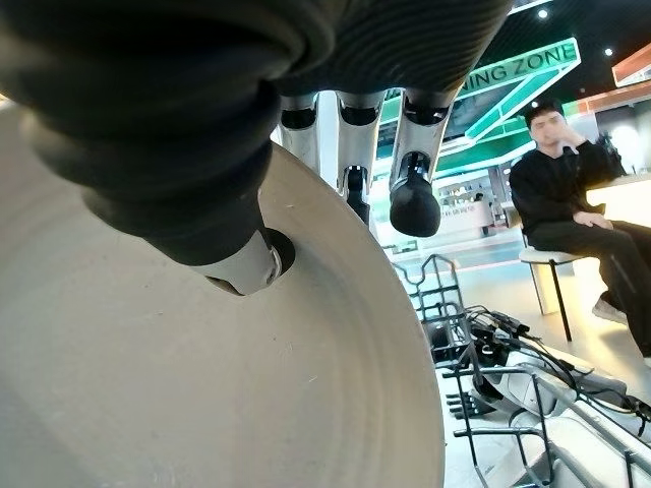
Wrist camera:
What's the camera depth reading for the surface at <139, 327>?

about 0.141 metres

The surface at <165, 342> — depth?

about 0.140 metres

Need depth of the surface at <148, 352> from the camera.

about 0.141 metres

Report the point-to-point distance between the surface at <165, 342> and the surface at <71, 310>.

about 0.042 metres

